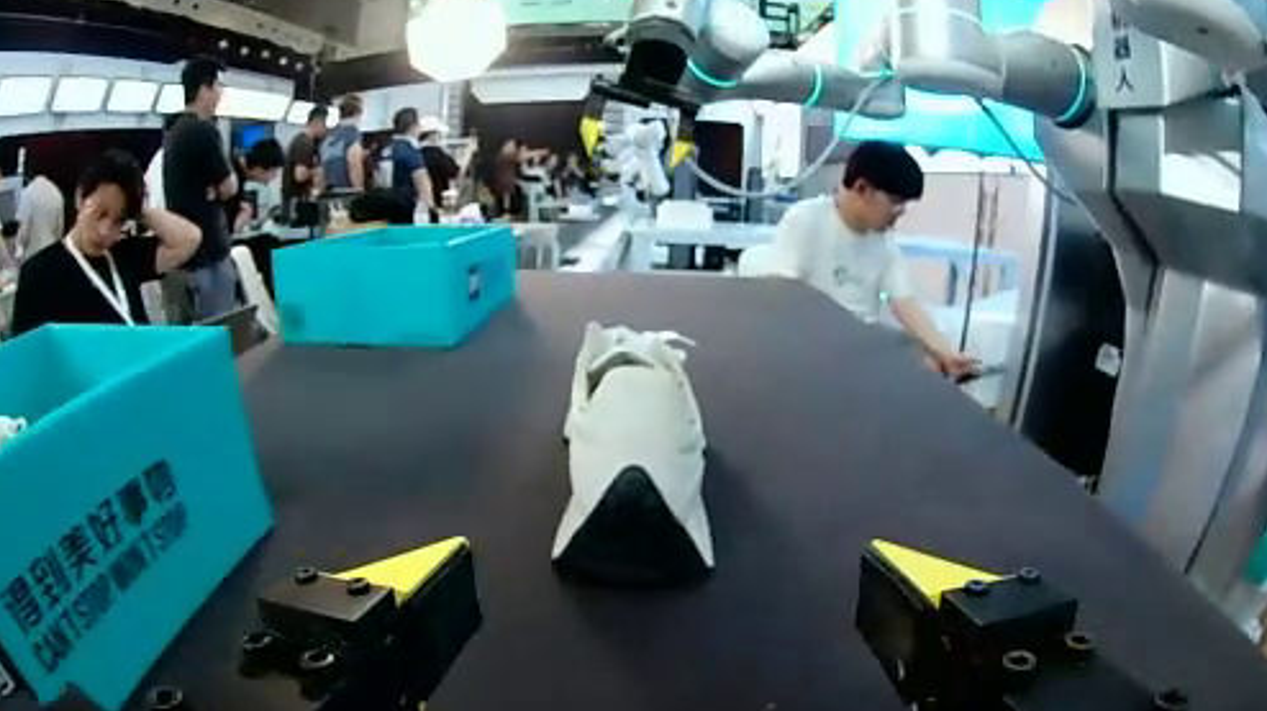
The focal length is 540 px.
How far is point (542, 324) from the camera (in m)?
0.821
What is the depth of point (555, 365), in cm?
64.4
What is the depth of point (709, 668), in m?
0.225
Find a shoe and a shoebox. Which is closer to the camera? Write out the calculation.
Shoe: pixel (637, 522), depth ≈ 26.6 cm
Shoebox: pixel (409, 286), depth ≈ 65.5 cm
Compare the depths: 26.6 < 65.5
Answer: shoe
